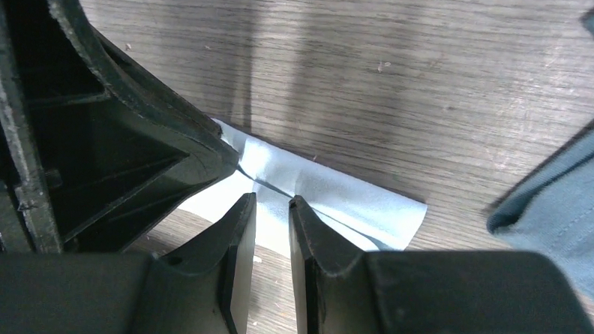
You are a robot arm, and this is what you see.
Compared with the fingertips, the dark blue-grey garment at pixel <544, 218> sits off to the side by 4 inches right.
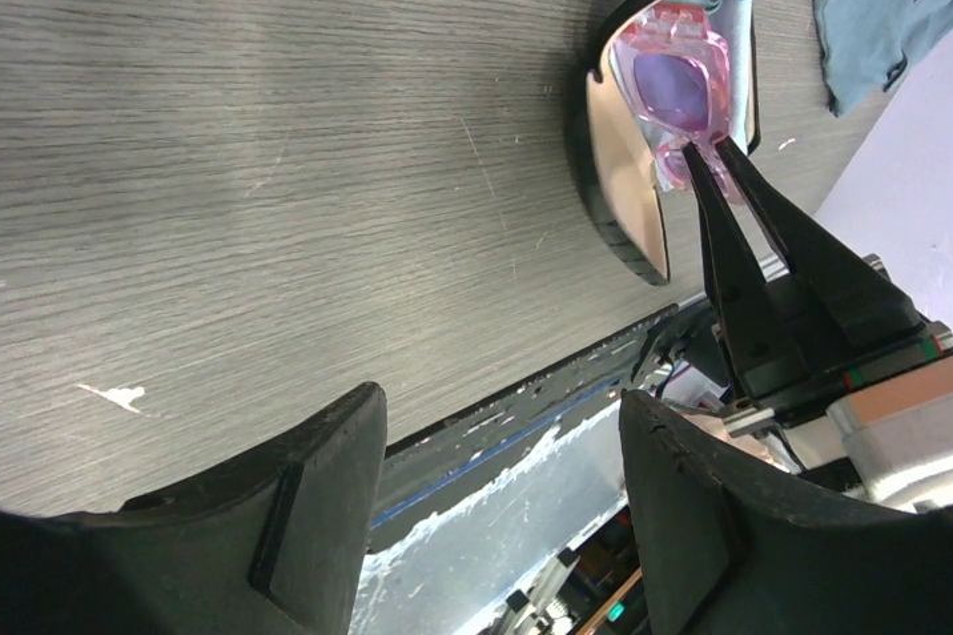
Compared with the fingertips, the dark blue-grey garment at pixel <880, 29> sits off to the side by 11 inches right.
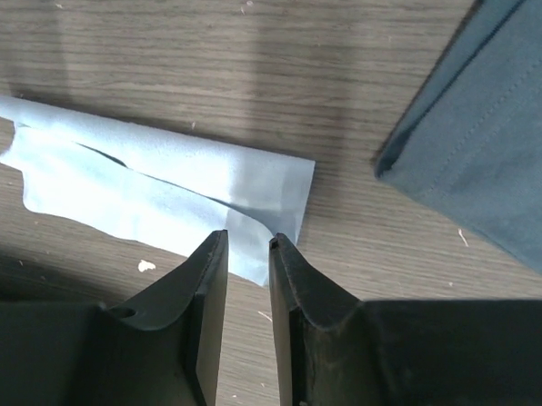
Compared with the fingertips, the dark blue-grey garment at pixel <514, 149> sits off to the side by 3 inches right.
